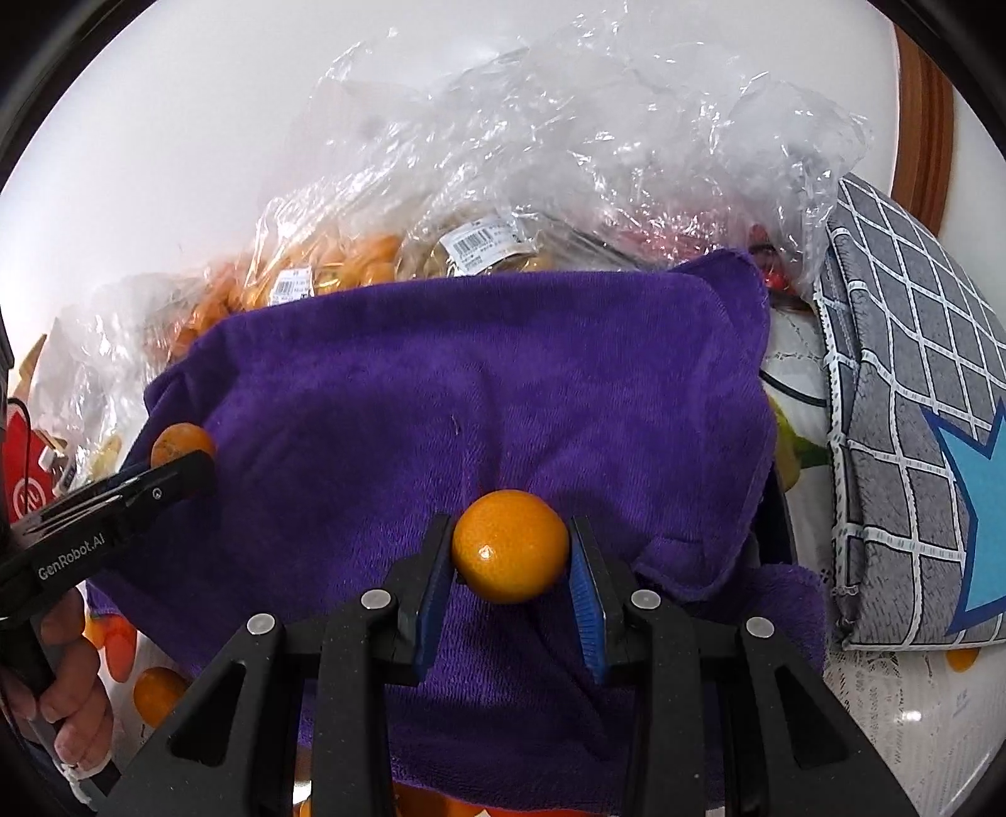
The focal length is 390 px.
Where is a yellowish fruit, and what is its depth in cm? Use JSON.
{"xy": [511, 543], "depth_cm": 9.9}
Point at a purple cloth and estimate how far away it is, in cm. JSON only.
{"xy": [354, 415], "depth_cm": 18.5}
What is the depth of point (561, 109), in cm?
19.0
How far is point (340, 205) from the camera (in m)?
0.26
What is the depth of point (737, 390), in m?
0.13
